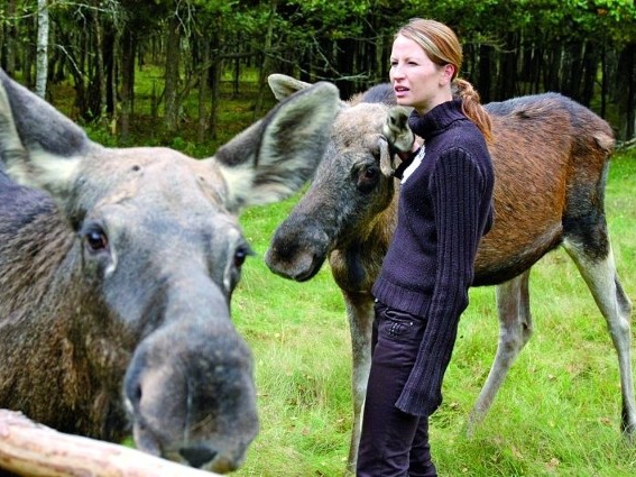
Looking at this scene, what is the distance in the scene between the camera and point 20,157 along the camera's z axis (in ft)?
10.4

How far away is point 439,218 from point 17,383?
5.96ft

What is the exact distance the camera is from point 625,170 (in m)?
20.9

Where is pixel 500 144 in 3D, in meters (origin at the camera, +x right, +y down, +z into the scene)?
(1.33, -0.68, 6.23)

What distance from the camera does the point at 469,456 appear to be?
5945 mm

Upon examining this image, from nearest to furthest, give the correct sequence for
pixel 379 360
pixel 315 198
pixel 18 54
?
pixel 379 360
pixel 315 198
pixel 18 54

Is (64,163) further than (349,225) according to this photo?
No

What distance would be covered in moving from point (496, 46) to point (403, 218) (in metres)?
19.6

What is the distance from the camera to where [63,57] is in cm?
3207

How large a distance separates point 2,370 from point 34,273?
0.40 meters

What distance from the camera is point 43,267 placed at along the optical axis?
344 cm

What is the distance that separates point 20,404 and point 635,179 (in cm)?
1775

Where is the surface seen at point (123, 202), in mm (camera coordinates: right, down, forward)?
(-652, -121, 2885)

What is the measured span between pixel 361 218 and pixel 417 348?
1536mm

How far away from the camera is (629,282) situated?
32.0ft

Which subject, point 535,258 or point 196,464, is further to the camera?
point 535,258

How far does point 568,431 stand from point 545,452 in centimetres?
28

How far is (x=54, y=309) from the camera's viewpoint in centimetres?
328

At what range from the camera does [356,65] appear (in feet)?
111

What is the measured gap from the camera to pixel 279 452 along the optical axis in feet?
19.3

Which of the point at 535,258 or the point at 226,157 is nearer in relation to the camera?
the point at 226,157

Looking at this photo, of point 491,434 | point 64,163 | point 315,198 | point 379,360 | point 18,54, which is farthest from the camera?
point 18,54

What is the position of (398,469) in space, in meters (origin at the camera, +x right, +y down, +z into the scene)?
(0.36, 1.04, 3.86)
